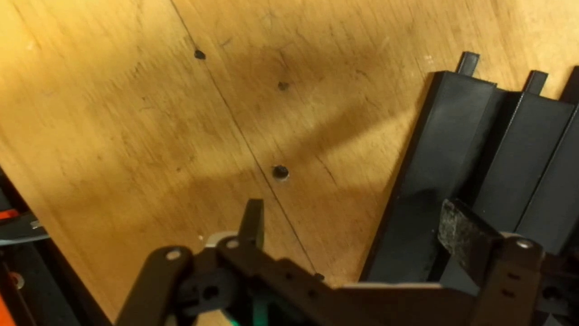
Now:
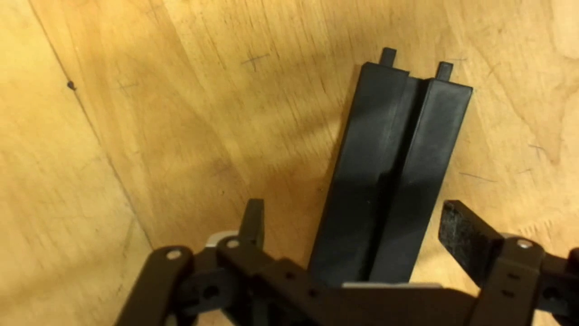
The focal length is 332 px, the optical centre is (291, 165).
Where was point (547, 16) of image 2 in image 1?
out of view
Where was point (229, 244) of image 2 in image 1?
on the gripper
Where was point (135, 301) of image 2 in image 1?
on the gripper
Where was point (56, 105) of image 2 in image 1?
out of view
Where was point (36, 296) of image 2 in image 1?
[39, 88]
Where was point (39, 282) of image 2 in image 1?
[39, 67]
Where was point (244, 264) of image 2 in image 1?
on the gripper
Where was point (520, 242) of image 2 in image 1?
on the gripper
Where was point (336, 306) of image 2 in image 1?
on the gripper
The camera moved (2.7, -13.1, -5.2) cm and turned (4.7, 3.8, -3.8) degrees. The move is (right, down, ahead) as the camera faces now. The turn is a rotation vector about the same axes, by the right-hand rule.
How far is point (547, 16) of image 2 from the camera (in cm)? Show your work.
Same point in image 1: out of view, so can't triangulate
Depth ≈ 19.8 cm
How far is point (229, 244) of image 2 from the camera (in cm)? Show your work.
Same point in image 1: it moves with the camera, so can't triangulate
Depth ≈ 11.4 cm
